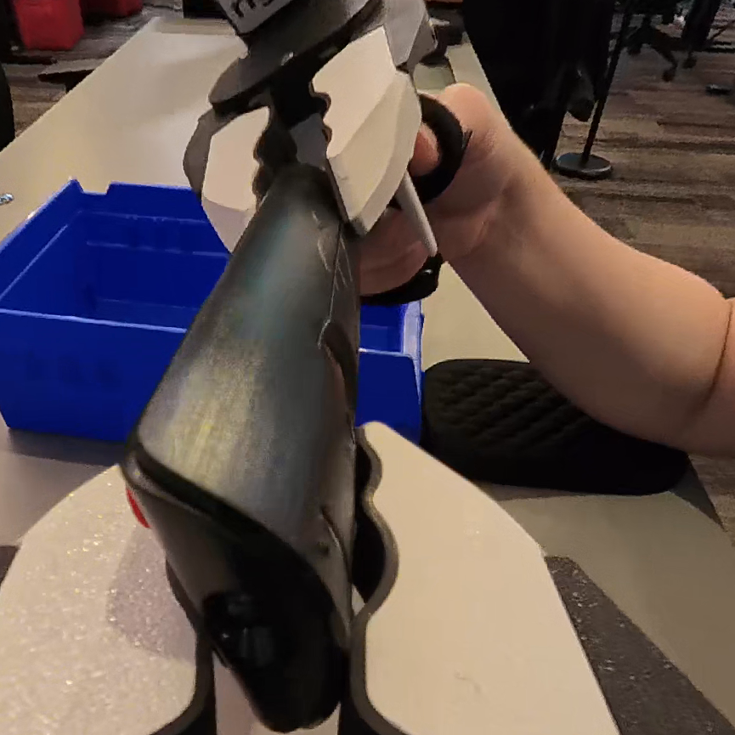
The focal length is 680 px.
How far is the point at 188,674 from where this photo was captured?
2.71 inches

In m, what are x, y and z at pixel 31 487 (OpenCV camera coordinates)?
(-0.217, 0.079, 0.407)

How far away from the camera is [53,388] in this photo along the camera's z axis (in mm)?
422

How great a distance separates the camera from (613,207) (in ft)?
9.38

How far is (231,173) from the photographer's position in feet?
0.76

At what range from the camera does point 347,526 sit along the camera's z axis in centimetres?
8.7

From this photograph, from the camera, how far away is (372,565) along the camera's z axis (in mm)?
97

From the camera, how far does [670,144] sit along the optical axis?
11.629 feet

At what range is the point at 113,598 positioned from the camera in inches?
3.07

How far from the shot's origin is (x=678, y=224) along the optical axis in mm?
2764
